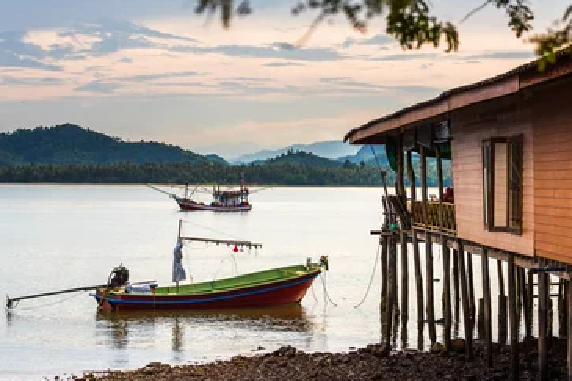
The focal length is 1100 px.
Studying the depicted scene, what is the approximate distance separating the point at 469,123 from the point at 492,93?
4.56 m

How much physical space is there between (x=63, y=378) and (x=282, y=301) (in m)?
12.9

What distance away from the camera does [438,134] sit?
70.6ft

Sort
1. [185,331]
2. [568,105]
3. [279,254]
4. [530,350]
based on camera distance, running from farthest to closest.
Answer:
[279,254] → [185,331] → [530,350] → [568,105]

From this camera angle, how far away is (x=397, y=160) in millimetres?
24455

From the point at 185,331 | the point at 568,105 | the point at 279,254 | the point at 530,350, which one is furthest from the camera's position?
the point at 279,254

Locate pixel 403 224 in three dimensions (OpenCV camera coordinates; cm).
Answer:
(261, 77, 2430)

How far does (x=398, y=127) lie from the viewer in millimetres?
21292

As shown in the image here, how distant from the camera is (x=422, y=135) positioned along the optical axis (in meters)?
22.8

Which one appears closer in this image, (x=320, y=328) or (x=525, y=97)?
(x=525, y=97)

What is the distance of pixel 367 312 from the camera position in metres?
38.8

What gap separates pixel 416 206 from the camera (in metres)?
23.6

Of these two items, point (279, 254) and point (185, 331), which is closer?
point (185, 331)

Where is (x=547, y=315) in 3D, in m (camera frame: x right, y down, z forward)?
(3.94, 1.89, 16.43)

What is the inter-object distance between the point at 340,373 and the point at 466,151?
15.2 feet

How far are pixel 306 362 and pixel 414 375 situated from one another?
308cm

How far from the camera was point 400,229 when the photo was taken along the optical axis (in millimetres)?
24657

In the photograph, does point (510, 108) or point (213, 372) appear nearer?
point (510, 108)

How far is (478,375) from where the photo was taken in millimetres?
19279

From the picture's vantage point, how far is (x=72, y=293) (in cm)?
4323

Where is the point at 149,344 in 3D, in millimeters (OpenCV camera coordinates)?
(-3856, 4344, 30992)

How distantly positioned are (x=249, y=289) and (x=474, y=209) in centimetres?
1776

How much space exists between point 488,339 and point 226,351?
10721mm
